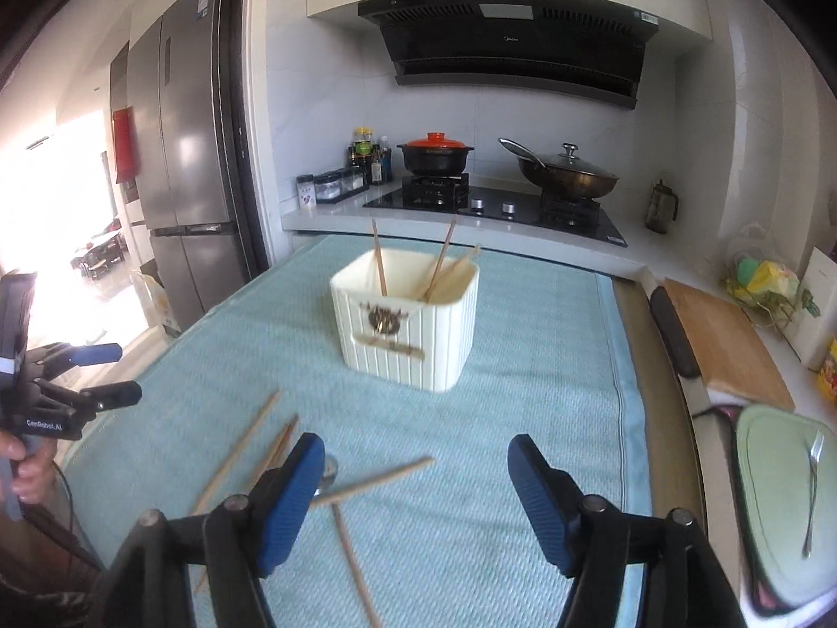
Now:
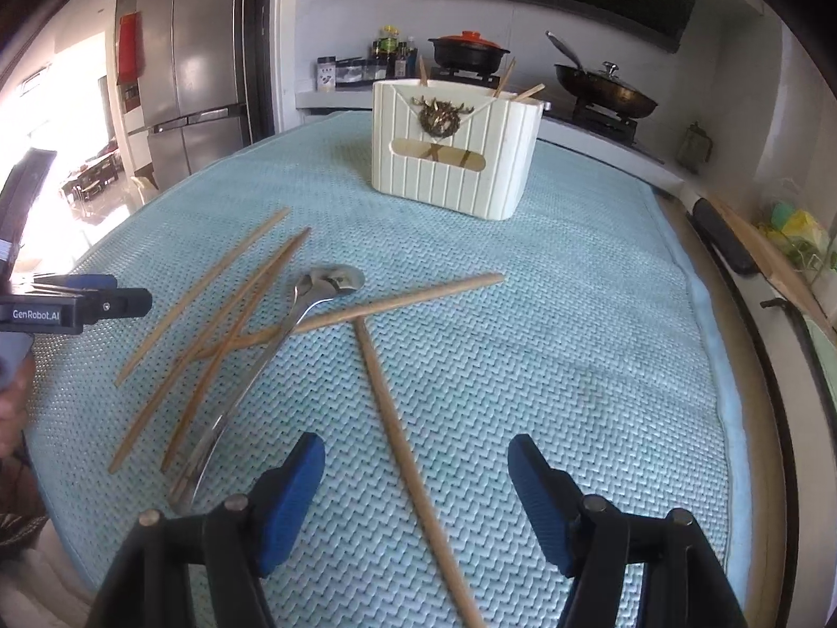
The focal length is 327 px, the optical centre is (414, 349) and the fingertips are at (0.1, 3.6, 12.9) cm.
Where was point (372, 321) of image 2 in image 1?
[344, 503]
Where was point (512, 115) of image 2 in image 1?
[440, 318]
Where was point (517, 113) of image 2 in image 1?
[444, 316]
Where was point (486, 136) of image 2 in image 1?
[422, 334]
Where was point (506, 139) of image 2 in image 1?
[437, 336]
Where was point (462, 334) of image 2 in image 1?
[402, 508]
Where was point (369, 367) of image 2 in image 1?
[342, 535]
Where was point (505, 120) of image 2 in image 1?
[435, 322]
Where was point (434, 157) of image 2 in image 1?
[386, 348]
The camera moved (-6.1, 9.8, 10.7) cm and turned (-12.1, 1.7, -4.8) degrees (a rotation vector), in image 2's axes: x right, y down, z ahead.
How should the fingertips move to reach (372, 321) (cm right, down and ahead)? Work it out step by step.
Same point in image 1: (344, 503)
Lens distortion: too large to triangulate
Depth by eye ≈ 20.7 cm
Right of the camera = (x - centre x) × depth / focal length = (372 - 414) × 20.7 / 327 = -2.7 cm
Down from the camera = (y - centre y) × depth / focal length = (321 - 349) × 20.7 / 327 = -1.8 cm
Offset = (right, down, depth) - fingertips = (-2.7, -1.8, 20.7) - (0.1, 3.6, 12.9) = (-2.8, -5.4, 7.8) cm
Is that point where the fingertips would close? no
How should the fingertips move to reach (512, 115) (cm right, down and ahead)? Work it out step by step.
Same point in image 1: (440, 318)
Lens distortion: too large to triangulate
Depth by eye ≈ 21.5 cm
Right of the camera ≈ 8.3 cm
Down from the camera ≈ -19.8 cm
Offset = (right, down, depth) - fingertips = (8.3, -19.8, 21.5) - (0.1, 3.6, 12.9) = (8.2, -23.4, 8.6) cm
Is that point where the fingertips would close? no
